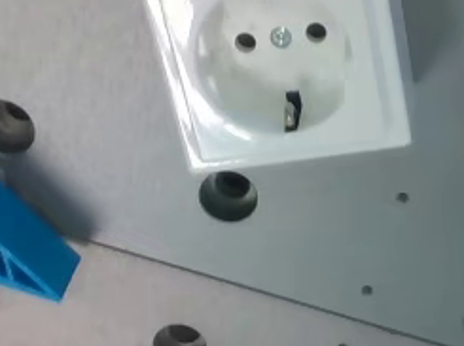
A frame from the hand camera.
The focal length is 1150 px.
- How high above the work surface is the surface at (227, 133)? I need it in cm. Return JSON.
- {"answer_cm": 5.0}
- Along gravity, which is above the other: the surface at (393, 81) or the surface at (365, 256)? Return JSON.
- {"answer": "surface at (393, 81)"}
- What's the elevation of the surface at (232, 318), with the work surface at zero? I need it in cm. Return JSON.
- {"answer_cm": 0.0}
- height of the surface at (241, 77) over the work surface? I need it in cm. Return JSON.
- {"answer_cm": 3.6}
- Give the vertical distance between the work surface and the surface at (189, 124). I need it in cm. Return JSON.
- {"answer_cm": 4.9}
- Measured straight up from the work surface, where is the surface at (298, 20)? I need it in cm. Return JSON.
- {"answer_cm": 3.4}
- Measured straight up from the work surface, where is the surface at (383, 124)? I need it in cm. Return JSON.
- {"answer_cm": 5.0}
